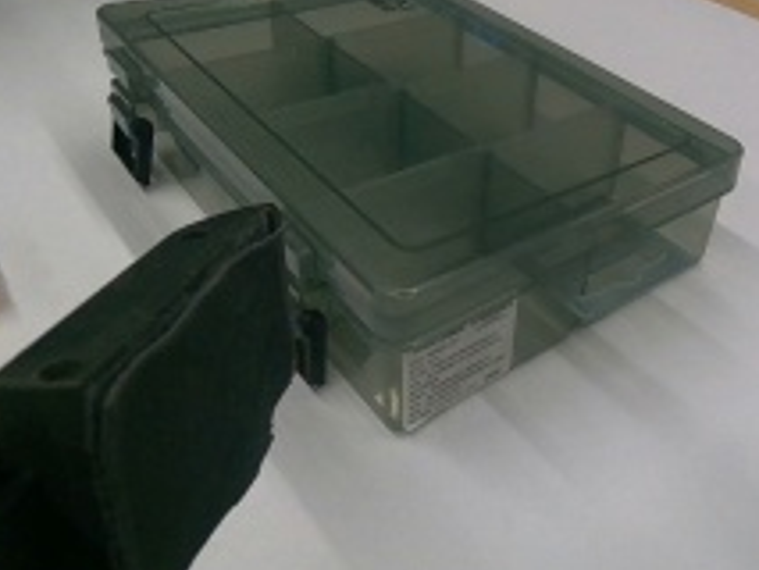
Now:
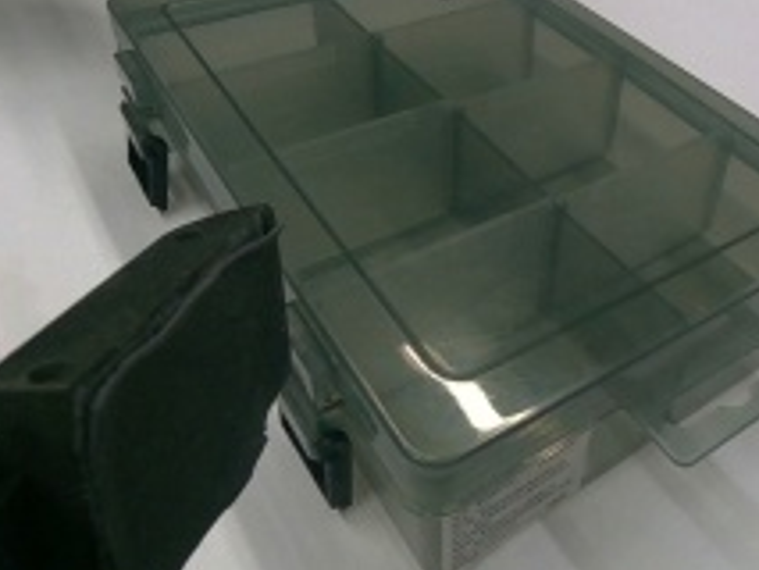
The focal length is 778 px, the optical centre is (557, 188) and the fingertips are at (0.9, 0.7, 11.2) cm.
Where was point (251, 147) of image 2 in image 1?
[238, 114]
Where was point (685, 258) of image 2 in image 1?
[585, 179]
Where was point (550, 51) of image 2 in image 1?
[476, 49]
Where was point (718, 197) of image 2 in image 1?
[612, 149]
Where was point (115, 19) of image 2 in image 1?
[106, 25]
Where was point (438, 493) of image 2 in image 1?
[398, 329]
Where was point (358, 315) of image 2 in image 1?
[334, 215]
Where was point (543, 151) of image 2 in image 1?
[473, 117]
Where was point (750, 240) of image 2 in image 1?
[634, 171]
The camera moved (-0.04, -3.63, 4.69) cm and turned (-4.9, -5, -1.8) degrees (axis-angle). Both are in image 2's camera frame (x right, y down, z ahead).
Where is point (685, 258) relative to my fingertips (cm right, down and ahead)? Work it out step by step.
Same point in image 1: (585, 179)
Lens distortion: small
With the camera's turn undone = (585, 179) rotated by (4.9, 5, 1.8) degrees = (655, 114)
Parallax in y = 114 - 258 = -144 px
Pixels from centre = 114 - 188 = -74 px
Depth = (focal length · move down - pixels from centre · move ahead) / parallax = (778 · (-3.63) - (-74) · 4.69) / (-144) = (-2824.14 - (-347.06)) / (-144) = -2477.08 / (-144) = 17.2 cm
Right of the camera = (x - centre x) · depth / focal length = (685 - 557) · 17.2 / 778 = 2.8 cm
Down from the camera = (y - centre y) · depth / focal length = (258 - 188) · 17.2 / 778 = 1.5 cm
From the fingertips = (right, down, depth) - fingertips = (2.8, 1.5, 17.2) - (0.9, 0.7, 11.2) = (1.9, 0.8, 6.0) cm
Between the fingers? no
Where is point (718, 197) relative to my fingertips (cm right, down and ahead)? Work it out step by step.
Same point in image 1: (612, 149)
Lens distortion: small
With the camera's turn undone = (612, 149) rotated by (4.9, 5, 1.8) degrees = (684, 84)
Parallax in y = 84 - 197 = -113 px
Pixels from centre = 84 - 188 = -104 px
Depth = (focal length · move down - pixels from centre · move ahead) / parallax = (778 · (-3.63) - (-104) · 4.69) / (-113) = (-2824.14 - (-487.76)) / (-113) = -2336.38 / (-113) = 20.7 cm
Right of the camera = (x - centre x) · depth / focal length = (718 - 557) · 20.7 / 778 = 4.3 cm
Down from the camera = (y - centre y) · depth / focal length = (197 - 188) · 20.7 / 778 = 0.2 cm
From the fingertips = (right, down, depth) - fingertips = (4.3, 0.2, 20.7) - (0.9, 0.7, 11.2) = (3.4, -0.5, 9.5) cm
Between the fingers? no
